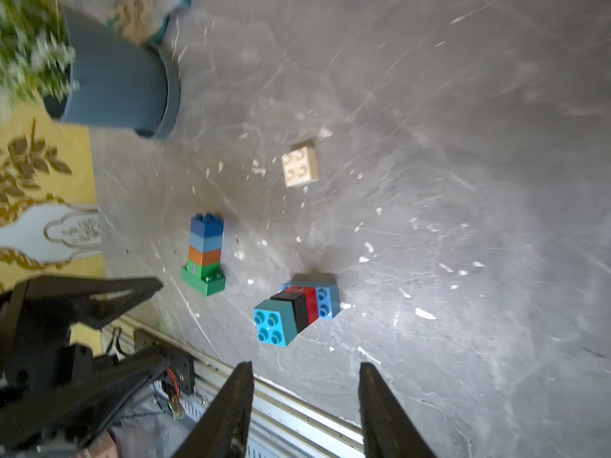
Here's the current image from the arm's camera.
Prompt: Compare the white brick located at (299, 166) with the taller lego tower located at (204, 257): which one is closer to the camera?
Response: the white brick

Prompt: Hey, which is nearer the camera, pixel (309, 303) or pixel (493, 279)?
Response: pixel (493, 279)

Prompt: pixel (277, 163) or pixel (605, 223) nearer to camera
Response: pixel (605, 223)

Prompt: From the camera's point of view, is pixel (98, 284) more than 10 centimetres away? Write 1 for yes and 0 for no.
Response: 1

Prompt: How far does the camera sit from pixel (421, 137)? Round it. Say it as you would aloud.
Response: twenty-three centimetres

